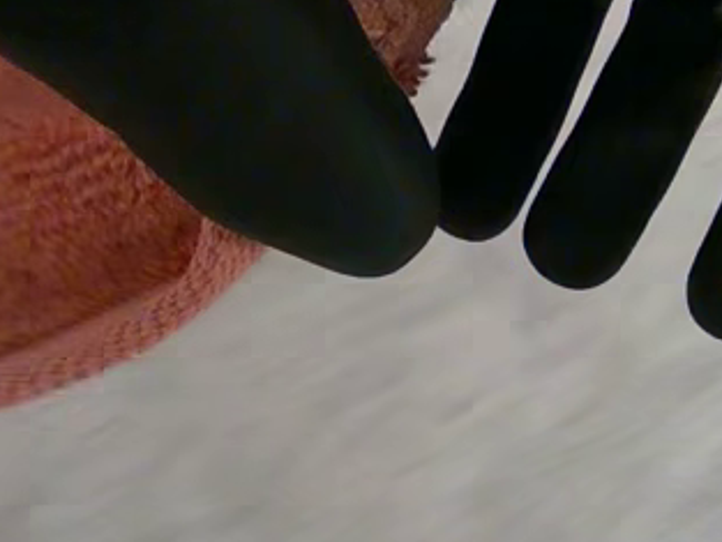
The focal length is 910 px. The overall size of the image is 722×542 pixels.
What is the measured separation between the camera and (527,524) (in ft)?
1.782

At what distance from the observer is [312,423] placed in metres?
0.520

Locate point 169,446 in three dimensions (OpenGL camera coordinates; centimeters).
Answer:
(-10.2, -9.5, -50.1)

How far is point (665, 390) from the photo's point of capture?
0.578m

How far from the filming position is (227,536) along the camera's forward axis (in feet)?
1.644

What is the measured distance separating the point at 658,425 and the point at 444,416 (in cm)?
14.9

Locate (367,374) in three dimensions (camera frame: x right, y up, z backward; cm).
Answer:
(0.5, -6.1, -53.2)

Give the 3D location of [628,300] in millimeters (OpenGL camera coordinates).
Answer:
(175, -20, -579)

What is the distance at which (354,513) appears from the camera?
1.702ft

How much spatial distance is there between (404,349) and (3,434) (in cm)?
21.9

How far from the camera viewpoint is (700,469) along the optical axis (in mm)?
577

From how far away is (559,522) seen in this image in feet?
1.800

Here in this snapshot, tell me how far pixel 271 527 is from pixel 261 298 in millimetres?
127

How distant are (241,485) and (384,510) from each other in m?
0.083

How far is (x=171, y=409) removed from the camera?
50.3cm

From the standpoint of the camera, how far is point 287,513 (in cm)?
51.0

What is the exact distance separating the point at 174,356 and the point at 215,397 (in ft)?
0.104
